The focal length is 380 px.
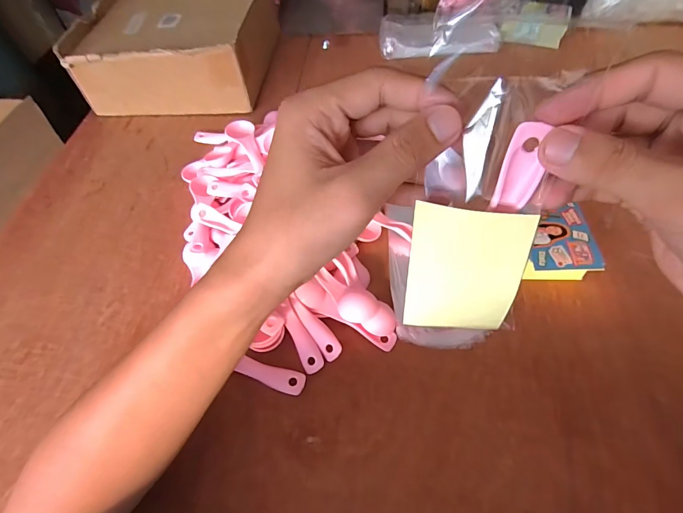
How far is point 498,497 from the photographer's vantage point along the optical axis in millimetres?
275

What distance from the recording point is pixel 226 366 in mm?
219

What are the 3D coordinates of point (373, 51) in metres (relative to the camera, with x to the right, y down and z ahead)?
(0.057, -0.366, 0.698)

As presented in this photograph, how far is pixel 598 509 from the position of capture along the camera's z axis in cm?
27.0

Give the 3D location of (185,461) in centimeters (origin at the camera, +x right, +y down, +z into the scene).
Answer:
(-12.0, 15.8, 28.7)

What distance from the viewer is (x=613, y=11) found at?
2.028 feet

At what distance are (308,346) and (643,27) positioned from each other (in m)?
0.768

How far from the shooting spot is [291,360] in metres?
0.340

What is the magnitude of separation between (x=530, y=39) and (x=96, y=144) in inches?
27.77

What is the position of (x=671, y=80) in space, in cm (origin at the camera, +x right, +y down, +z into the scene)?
(12.7, -6.7, 15.3)

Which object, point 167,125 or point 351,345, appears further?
point 167,125

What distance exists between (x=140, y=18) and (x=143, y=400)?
65.1 cm

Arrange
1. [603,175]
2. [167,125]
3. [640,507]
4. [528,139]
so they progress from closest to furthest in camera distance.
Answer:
[603,175]
[528,139]
[640,507]
[167,125]

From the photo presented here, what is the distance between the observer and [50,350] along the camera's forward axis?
0.369m

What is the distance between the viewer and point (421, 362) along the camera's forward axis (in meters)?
0.336

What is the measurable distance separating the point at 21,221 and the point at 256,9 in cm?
44.2

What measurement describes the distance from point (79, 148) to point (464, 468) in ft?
2.081

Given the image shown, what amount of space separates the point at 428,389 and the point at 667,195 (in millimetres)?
228

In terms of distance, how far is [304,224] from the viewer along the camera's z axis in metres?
0.163

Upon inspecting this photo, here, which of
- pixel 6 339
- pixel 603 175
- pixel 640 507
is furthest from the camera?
pixel 6 339

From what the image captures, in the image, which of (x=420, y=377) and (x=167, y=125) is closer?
(x=420, y=377)

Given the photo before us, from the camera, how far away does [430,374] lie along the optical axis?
0.329 meters

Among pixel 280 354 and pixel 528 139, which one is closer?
pixel 528 139
